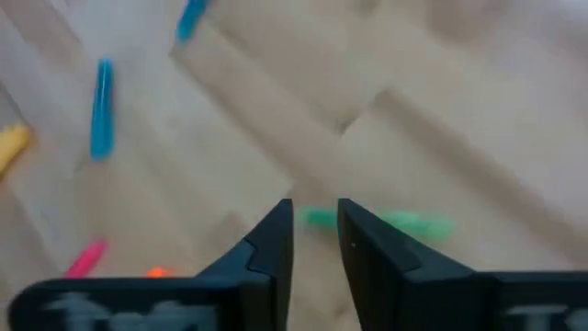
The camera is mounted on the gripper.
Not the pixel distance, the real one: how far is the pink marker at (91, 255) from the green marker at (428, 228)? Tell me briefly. Looks like 242 mm.
